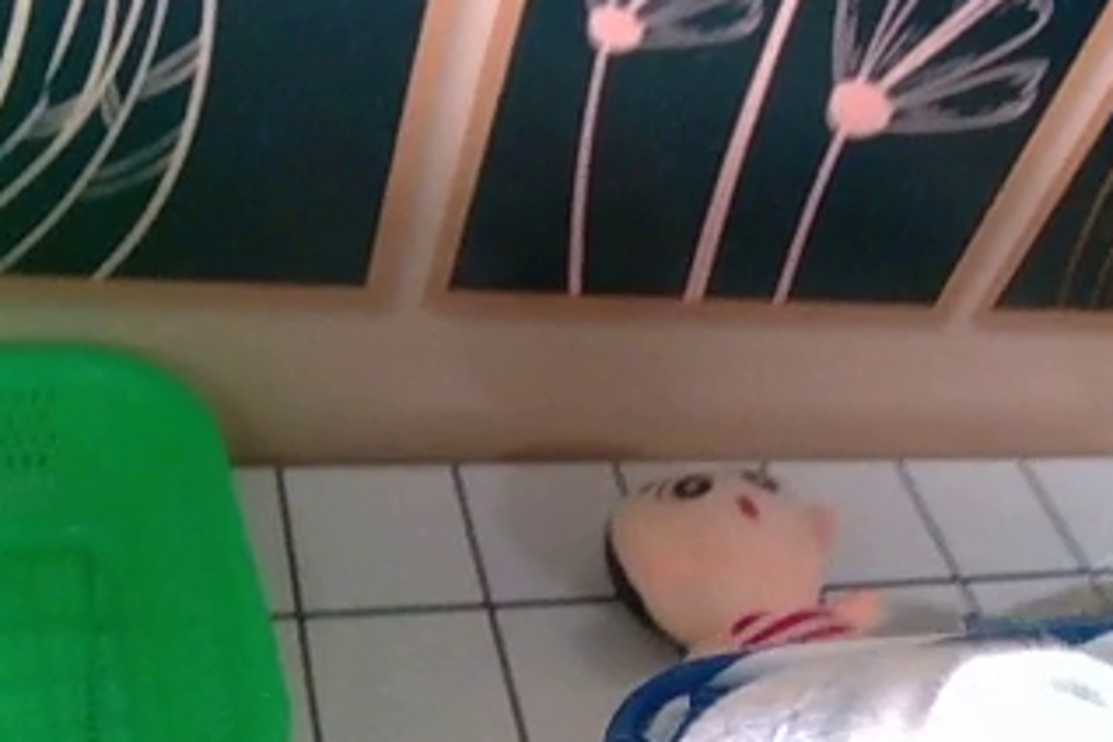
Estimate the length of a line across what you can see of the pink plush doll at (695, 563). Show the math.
Real size ≈ 11.3 cm
Endpoints: (615, 574), (831, 547)
Apparent size = √((831 - 615)² + (574 - 547)²) = 218 px
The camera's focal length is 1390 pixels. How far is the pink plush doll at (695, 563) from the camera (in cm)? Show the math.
Distance = focal length · real size / apparent size = 1390 · 11.3 / 218 = 72.1 cm
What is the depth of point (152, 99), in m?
0.602
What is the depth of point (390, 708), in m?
0.670
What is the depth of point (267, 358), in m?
0.721
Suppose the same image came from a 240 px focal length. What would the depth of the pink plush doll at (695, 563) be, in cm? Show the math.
Distance = focal length · real size / apparent size = 240 · 11.3 / 218 = 12.4 cm
